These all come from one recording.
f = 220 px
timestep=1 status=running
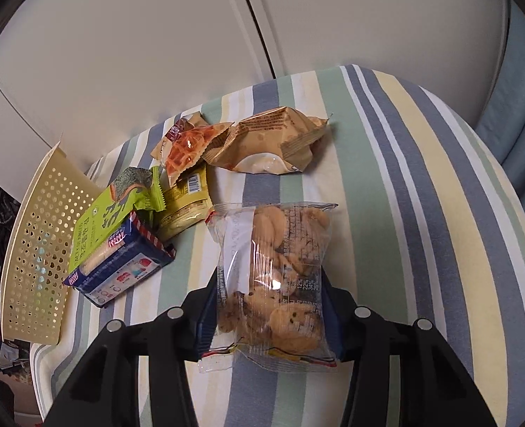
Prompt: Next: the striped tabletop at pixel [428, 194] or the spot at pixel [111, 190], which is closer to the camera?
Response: The striped tabletop at pixel [428, 194].

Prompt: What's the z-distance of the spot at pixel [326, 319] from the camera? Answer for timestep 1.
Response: 84 millimetres.

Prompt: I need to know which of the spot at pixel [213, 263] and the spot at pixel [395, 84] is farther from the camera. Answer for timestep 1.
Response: The spot at pixel [395, 84].

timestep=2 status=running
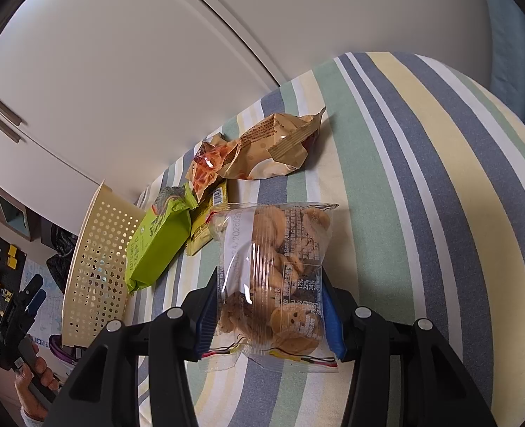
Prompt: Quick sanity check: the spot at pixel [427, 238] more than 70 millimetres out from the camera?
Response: Yes.

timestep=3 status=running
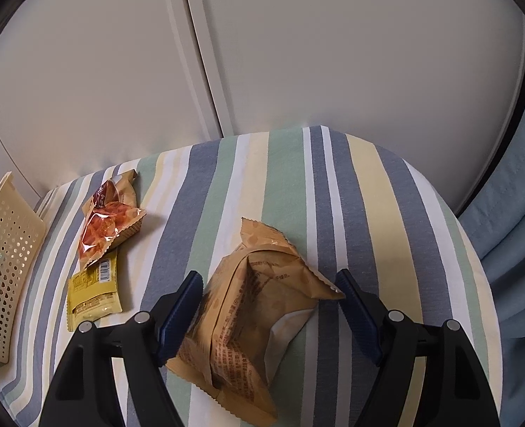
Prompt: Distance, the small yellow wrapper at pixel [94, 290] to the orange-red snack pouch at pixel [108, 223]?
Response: 51 millimetres.

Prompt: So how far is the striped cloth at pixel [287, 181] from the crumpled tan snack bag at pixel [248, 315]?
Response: 105 millimetres.

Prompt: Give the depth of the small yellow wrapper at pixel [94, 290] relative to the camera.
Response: 114 millimetres.

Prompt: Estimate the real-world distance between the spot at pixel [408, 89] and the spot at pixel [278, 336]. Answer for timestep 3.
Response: 239 millimetres.

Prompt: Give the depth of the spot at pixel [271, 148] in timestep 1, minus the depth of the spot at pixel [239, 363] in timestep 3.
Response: 95 millimetres.

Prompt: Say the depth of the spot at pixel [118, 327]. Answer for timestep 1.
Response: 61 millimetres.

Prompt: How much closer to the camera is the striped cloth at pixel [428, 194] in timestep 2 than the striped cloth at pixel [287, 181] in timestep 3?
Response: 56 millimetres.

